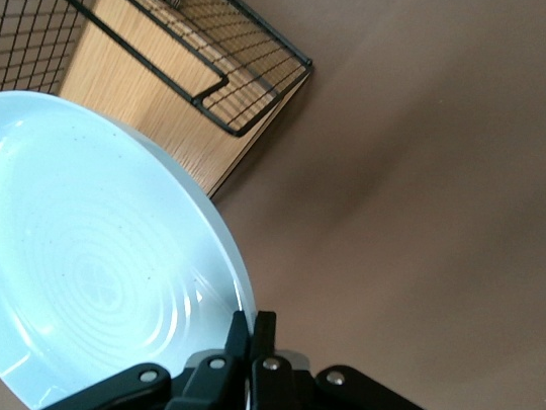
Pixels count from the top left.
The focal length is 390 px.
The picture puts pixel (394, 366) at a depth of 585mm.
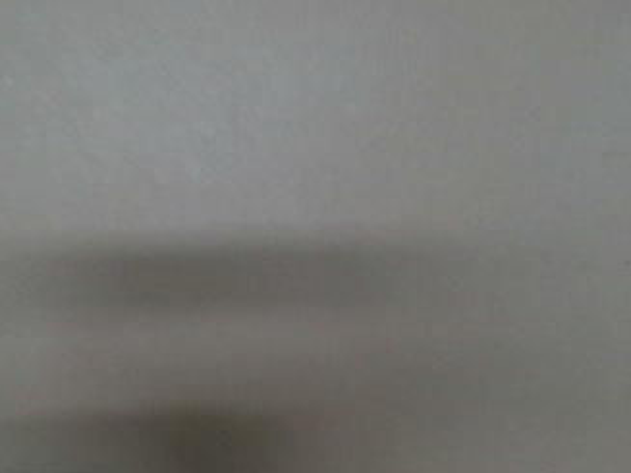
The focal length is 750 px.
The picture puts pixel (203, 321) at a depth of 329mm.
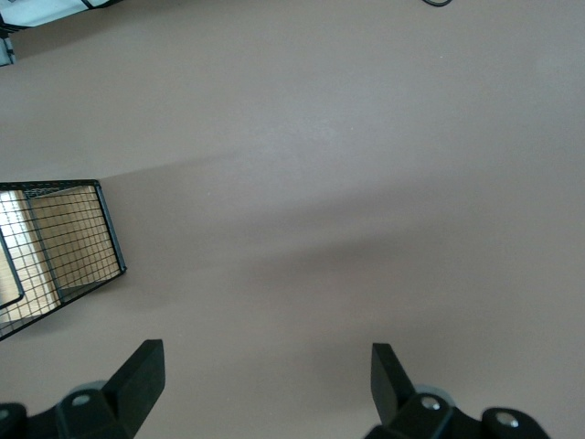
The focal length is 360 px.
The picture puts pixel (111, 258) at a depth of 560mm.
